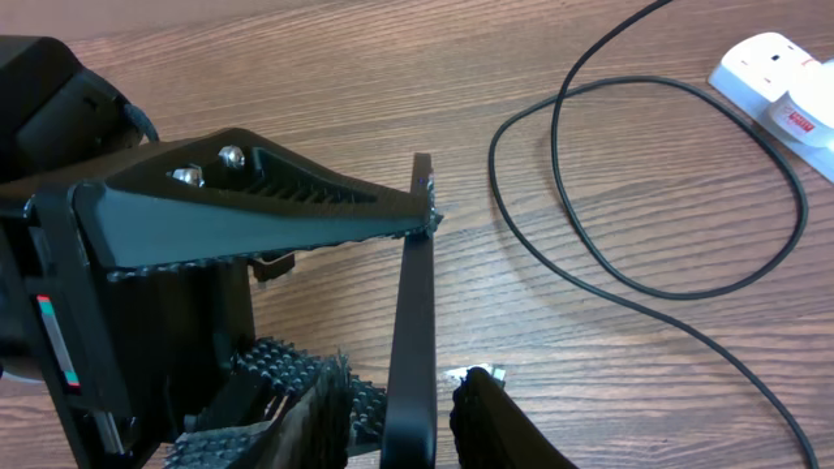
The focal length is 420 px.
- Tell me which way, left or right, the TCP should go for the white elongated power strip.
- Right
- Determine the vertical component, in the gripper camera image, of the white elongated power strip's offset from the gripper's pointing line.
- Up by 5.1 cm
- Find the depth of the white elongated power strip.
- 33.9 cm
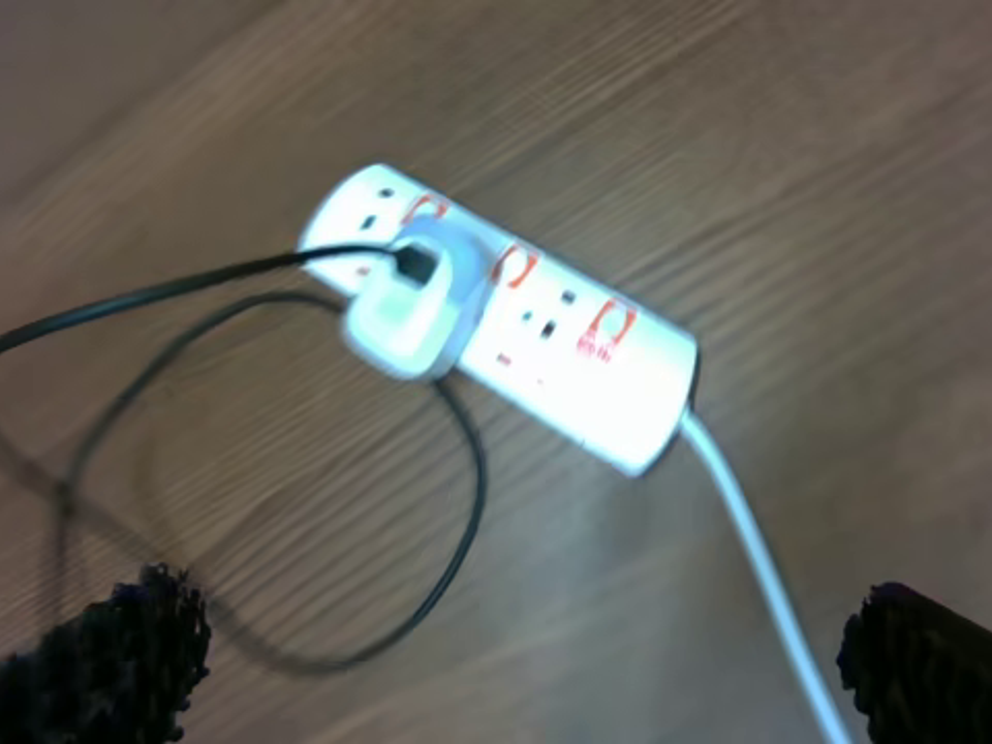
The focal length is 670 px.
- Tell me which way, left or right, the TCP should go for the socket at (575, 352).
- Right
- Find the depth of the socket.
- 30.4 cm
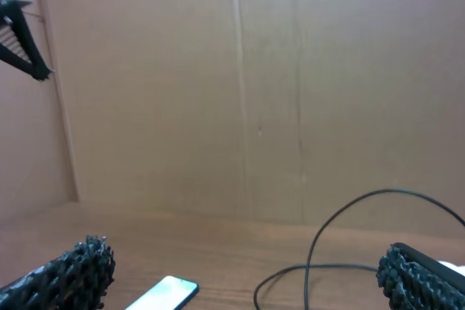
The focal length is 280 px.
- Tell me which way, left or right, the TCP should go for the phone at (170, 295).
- Left
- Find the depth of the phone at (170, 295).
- 44.3 cm
